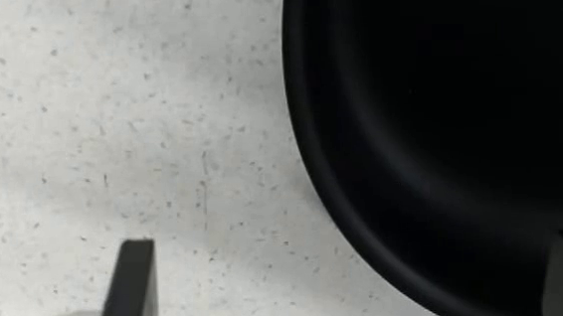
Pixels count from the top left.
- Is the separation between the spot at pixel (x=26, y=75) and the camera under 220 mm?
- no
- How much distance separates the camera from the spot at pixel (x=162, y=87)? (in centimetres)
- approx. 28.3 cm
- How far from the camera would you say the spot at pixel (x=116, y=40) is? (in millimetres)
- approx. 271 mm
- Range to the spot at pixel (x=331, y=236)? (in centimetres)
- approx. 32.9 cm
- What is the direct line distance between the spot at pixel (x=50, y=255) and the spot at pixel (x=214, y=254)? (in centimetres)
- approx. 7.6 cm
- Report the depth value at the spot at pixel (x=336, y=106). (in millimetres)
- approx. 264 mm
